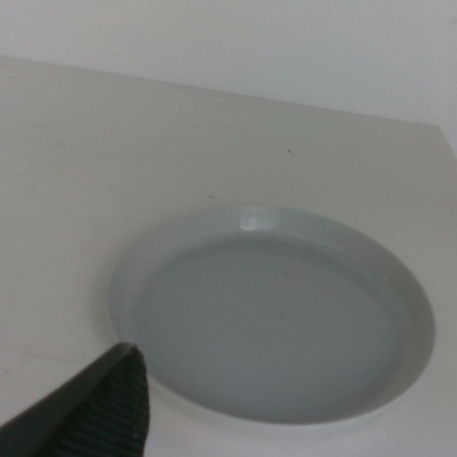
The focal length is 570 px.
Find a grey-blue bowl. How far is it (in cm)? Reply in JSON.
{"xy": [272, 315], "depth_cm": 33.9}
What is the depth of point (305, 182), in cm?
48.2
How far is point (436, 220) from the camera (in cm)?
46.2
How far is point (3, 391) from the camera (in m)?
0.273
